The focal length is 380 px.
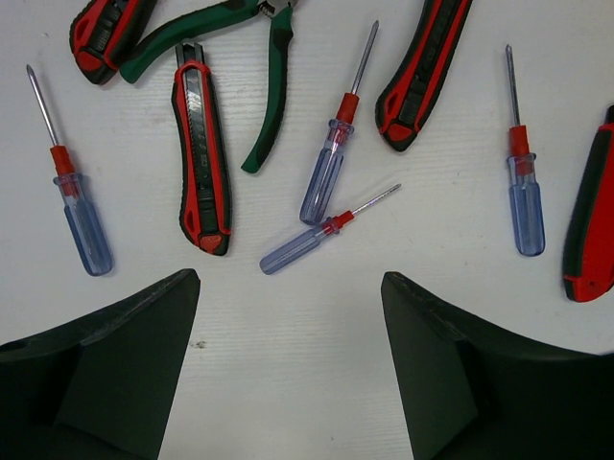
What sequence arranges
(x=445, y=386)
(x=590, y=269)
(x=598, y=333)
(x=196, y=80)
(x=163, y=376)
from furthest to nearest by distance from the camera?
(x=598, y=333) → (x=590, y=269) → (x=196, y=80) → (x=163, y=376) → (x=445, y=386)

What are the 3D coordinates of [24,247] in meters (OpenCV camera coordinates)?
(-0.227, 0.010, 0.302)

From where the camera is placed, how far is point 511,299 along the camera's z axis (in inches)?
12.36

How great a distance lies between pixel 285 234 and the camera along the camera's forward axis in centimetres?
30.3

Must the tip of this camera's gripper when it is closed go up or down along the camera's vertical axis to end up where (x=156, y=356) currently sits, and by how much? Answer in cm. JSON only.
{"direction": "down", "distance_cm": 1.8}

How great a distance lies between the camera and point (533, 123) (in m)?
0.294

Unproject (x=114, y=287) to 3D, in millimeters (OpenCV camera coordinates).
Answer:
(-156, 43, 308)

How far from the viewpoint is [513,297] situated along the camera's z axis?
1.029 ft

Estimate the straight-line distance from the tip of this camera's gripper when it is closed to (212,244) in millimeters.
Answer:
154

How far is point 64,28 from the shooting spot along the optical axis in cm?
27.8

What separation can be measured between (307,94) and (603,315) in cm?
31.1

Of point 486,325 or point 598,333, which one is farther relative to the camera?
point 598,333

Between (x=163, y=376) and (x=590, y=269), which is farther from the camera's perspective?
(x=590, y=269)

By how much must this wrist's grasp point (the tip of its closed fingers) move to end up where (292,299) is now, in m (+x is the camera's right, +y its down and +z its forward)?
(-0.004, 0.036, 0.162)

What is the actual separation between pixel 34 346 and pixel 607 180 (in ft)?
1.189

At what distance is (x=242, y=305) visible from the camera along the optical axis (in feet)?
1.022

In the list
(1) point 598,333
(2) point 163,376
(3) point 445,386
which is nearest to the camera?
(3) point 445,386

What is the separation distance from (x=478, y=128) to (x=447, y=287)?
0.130m

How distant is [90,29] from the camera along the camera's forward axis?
0.859ft

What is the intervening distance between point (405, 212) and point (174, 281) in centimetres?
21.8

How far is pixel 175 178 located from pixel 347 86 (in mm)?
153

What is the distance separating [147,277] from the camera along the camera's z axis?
307 mm

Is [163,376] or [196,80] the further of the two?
[196,80]

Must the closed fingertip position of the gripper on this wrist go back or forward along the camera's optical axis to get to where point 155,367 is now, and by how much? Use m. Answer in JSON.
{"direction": "back", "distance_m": 0.041}

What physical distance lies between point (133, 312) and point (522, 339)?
0.094 meters

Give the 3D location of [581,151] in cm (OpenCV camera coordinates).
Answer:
(22.4, -6.8, 29.7)

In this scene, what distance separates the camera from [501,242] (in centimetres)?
30.7
